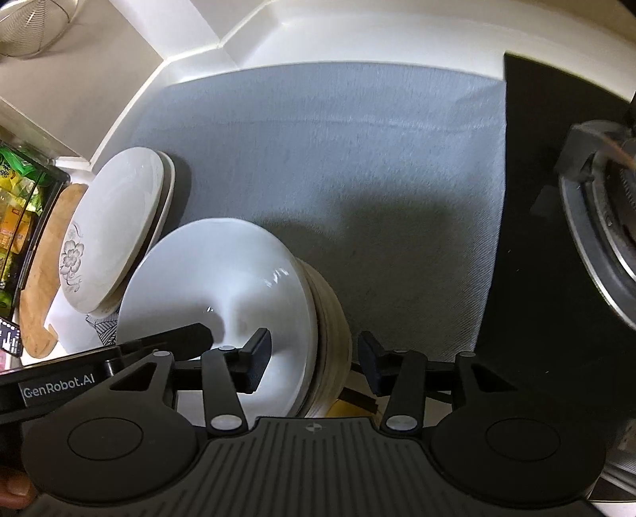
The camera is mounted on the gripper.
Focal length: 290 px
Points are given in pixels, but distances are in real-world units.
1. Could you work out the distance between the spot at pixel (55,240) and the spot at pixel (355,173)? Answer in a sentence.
I'd say 56.1 cm.
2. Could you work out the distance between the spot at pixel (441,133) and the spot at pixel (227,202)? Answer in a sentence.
I'd say 20.8 cm.
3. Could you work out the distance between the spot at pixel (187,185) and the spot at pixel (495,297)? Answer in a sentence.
I'd say 31.9 cm.
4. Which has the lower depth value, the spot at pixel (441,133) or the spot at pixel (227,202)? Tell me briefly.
Closer: the spot at pixel (441,133)
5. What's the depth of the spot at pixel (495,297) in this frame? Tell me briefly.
17.0 cm from the camera.
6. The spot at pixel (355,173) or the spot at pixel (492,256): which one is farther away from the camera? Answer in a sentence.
The spot at pixel (355,173) is further.
